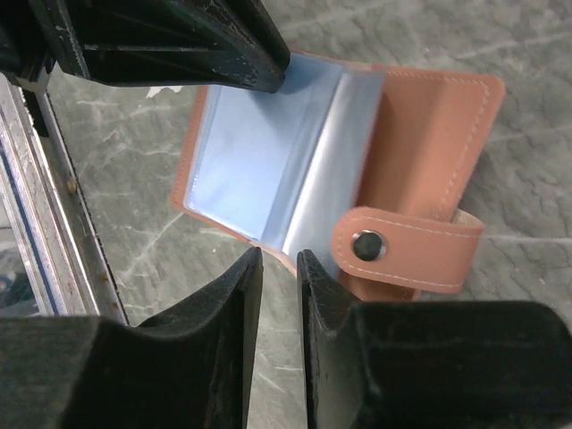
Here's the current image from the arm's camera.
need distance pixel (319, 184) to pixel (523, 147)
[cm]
8.0
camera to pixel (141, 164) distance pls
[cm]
24.1
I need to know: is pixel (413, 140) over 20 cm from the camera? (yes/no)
No
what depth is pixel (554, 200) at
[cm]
13.1
